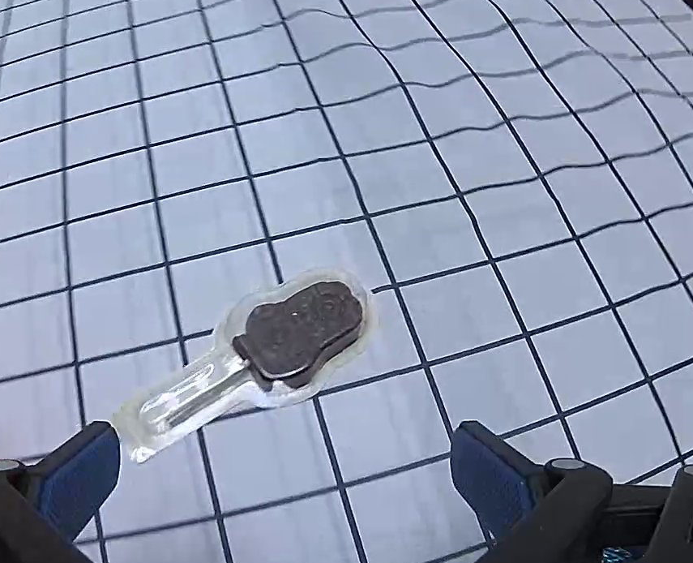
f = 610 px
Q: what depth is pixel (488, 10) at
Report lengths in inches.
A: 14.3 in
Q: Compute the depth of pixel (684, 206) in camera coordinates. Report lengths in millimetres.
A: 291 mm
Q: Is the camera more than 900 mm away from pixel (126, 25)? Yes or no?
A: no
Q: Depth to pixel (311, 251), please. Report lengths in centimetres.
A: 26.9 cm
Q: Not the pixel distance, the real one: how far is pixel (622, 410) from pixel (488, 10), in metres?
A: 0.266 m
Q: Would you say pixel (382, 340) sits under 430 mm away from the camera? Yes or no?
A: yes
